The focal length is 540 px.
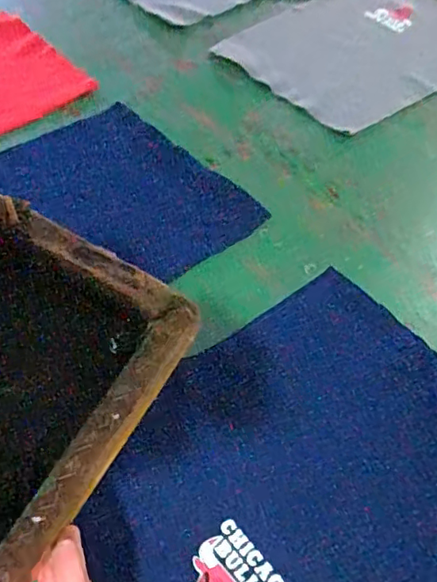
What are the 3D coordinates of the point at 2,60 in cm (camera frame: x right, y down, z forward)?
(-35.0, -36.8, 85.8)

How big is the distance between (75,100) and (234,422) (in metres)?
0.581

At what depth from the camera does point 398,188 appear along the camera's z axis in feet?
2.573

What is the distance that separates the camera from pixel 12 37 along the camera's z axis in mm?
833

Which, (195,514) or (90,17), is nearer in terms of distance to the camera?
(195,514)

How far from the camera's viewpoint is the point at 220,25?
1.012 metres

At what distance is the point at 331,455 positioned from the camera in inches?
21.81

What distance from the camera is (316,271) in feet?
2.273

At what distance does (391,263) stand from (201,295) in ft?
0.775

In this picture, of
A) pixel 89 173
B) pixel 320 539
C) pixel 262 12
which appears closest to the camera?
pixel 320 539

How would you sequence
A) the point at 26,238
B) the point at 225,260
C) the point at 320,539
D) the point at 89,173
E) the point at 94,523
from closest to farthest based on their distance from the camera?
the point at 26,238, the point at 94,523, the point at 320,539, the point at 225,260, the point at 89,173

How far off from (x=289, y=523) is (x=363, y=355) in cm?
20.6

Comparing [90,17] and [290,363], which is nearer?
[290,363]

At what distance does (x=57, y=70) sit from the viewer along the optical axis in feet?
2.865

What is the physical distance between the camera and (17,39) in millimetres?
840

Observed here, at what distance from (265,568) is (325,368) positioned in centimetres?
21.7

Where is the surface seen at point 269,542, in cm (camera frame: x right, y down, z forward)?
(4.4, 23.2, 49.2)

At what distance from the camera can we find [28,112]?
0.859 metres

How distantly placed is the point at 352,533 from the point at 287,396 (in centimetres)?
14.2

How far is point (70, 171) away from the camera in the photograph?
74.8 cm

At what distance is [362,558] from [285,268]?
33.1 centimetres

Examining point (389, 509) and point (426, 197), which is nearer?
point (389, 509)

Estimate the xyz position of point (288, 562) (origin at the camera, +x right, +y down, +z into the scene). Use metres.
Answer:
(0.060, 0.246, 0.486)
